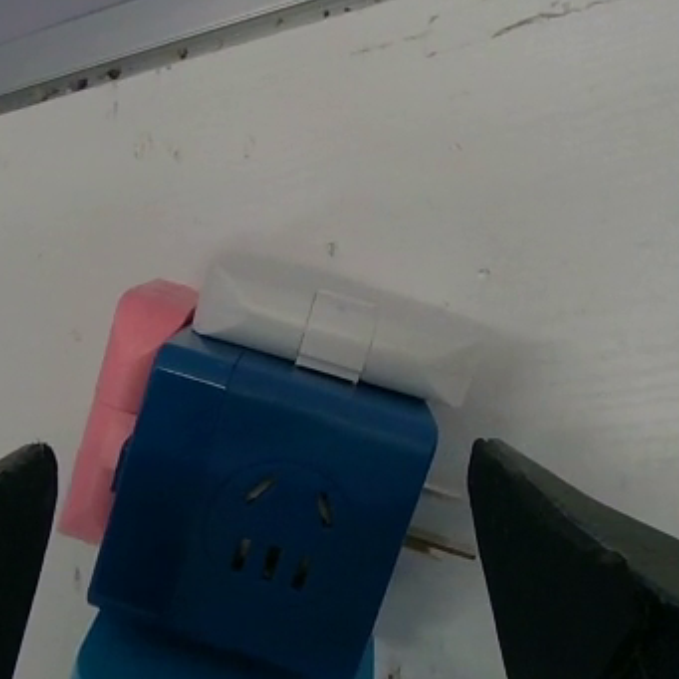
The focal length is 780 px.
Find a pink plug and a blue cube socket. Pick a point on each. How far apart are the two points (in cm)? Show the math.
Pink plug: at (156, 311), depth ≈ 17.9 cm
Blue cube socket: at (269, 474), depth ≈ 15.2 cm
Gap across the image ≈ 4.2 cm
Depth gap = 17.9 - 15.2 = 2.7 cm
Distance = sqrt(gap across the image^2 + depth gap^2) = sqrt(4.2^2 + 2.7^2) = 5.0 cm
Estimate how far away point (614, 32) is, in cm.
21.2
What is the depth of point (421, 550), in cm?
20.9
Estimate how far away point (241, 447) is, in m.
0.15
